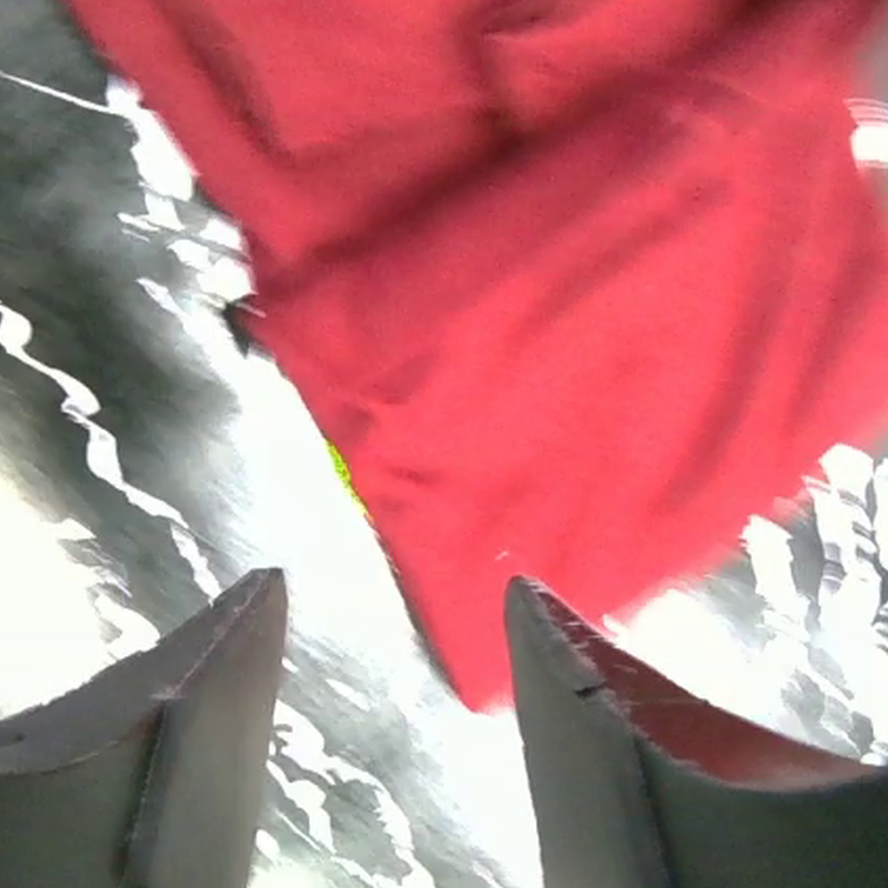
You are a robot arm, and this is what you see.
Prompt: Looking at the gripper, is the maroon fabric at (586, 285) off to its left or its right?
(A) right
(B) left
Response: A

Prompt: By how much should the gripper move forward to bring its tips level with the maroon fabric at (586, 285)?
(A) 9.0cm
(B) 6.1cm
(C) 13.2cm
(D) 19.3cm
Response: C

